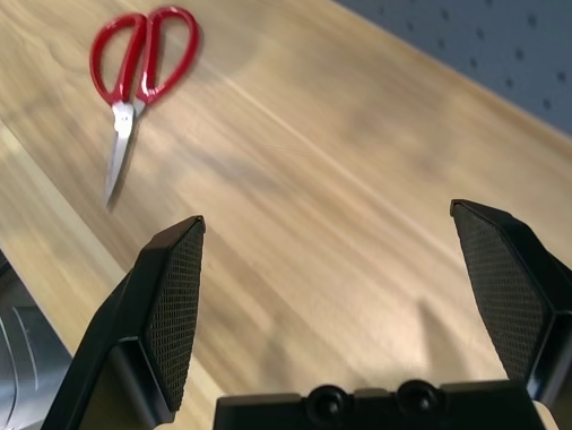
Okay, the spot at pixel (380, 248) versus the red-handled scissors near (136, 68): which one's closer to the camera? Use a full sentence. Of the red-handled scissors near (136, 68) and the spot at pixel (380, 248), the one nearer the lens is the spot at pixel (380, 248).
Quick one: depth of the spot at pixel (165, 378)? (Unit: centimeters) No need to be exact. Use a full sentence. In camera coordinates, the spot at pixel (165, 378) has a depth of 9 centimeters.
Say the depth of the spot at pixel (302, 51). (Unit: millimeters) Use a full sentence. The spot at pixel (302, 51) appears at a camera distance of 311 millimeters.
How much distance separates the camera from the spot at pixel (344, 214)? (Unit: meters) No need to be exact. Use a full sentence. The z-distance from the camera to the spot at pixel (344, 214) is 0.27 meters.
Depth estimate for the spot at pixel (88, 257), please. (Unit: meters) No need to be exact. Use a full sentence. The range from the camera to the spot at pixel (88, 257) is 0.29 meters.
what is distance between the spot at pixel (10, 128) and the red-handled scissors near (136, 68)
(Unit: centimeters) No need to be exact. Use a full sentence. distance from the spot at pixel (10, 128) to the red-handled scissors near (136, 68) is roughly 11 centimeters
